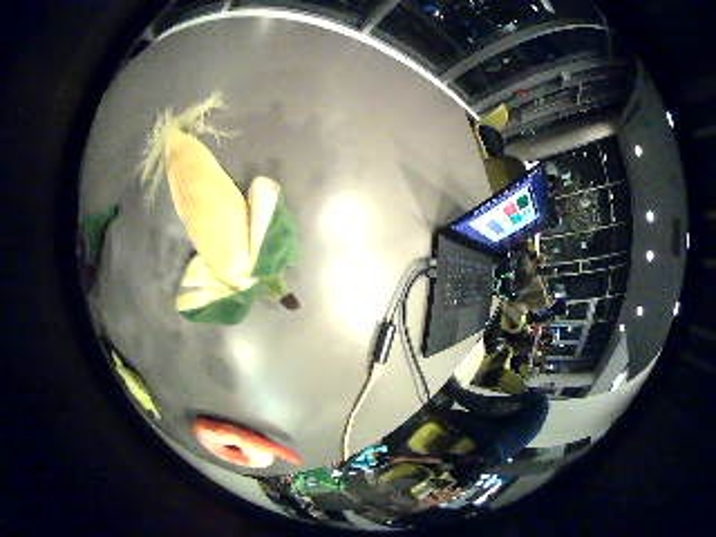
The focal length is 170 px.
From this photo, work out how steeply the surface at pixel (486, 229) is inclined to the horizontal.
68°

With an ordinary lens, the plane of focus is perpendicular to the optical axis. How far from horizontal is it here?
30°

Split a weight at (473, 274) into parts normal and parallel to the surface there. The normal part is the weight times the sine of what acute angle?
90°

